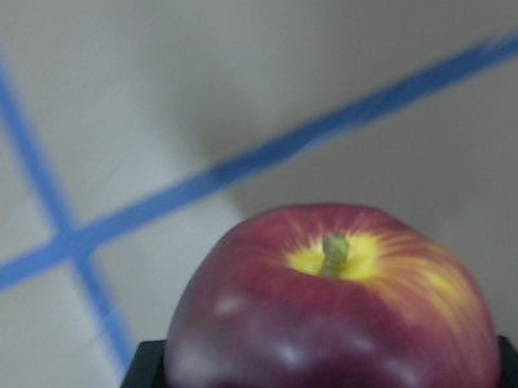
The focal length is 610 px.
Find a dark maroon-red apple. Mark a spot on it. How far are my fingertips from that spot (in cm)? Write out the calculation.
Where the fingertips would meet: pixel (320, 360), depth ≈ 16.0 cm
Dark maroon-red apple: pixel (334, 339), depth ≈ 14.3 cm
Forward = object depth - fingertip depth = 14.3 - 16.0 = -1.7 cm
Right of the fingertips ≈ 0.2 cm
Down from the fingertips ≈ -1.1 cm
Total distance = √(forward² + right² + down²) = √((-1.7)² + 0.2² + (-1.1)²) = 2.0 cm
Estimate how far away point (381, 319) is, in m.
0.146
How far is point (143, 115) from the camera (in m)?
0.235
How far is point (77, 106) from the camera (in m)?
0.235
